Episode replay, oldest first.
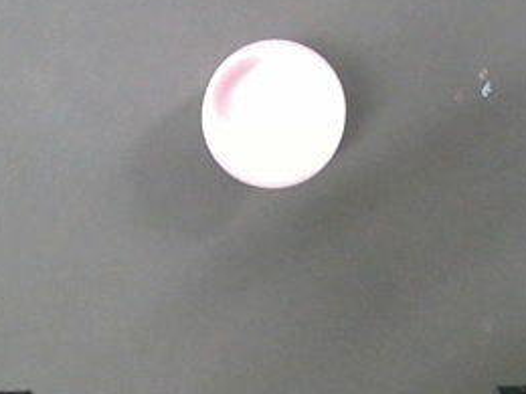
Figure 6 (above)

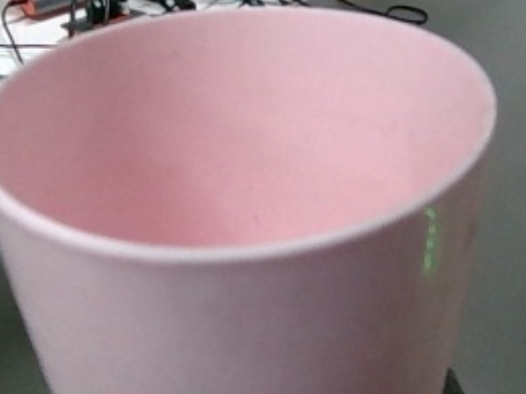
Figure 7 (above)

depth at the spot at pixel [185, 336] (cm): 8.2
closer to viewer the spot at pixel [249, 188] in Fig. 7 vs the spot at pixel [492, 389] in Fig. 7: spot at pixel [249, 188] in Fig. 7
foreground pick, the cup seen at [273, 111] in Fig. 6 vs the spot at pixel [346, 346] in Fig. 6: cup seen at [273, 111] in Fig. 6
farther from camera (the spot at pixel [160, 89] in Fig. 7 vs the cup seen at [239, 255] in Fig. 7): spot at pixel [160, 89] in Fig. 7
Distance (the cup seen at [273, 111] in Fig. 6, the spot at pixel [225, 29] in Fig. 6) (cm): 7.3
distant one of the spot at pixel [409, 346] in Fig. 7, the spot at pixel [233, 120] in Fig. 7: spot at pixel [233, 120] in Fig. 7
